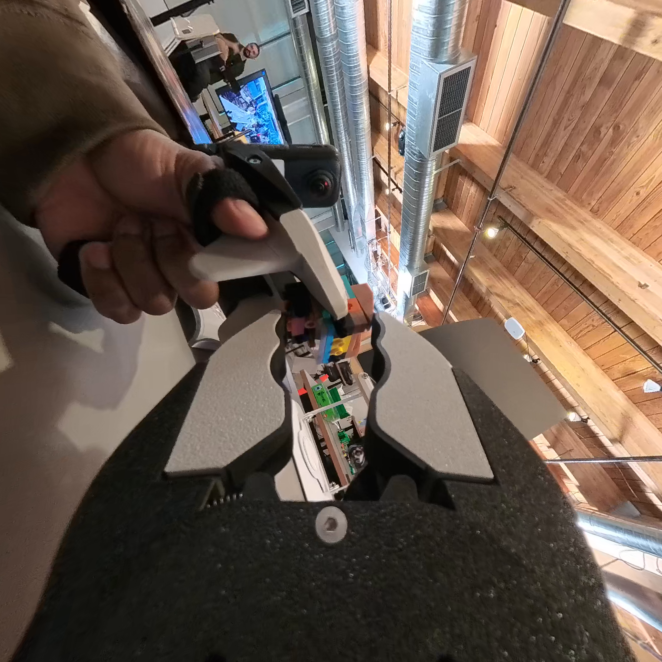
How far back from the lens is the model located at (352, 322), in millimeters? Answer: I'd say 132 mm.
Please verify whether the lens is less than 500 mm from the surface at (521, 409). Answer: Nope.
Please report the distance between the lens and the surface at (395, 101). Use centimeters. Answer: About 397.6 cm from the camera.
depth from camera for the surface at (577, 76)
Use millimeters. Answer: Roughly 2066 mm.
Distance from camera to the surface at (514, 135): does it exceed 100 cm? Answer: Yep.
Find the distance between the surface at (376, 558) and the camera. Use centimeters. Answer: I'd estimate 4.6 cm.
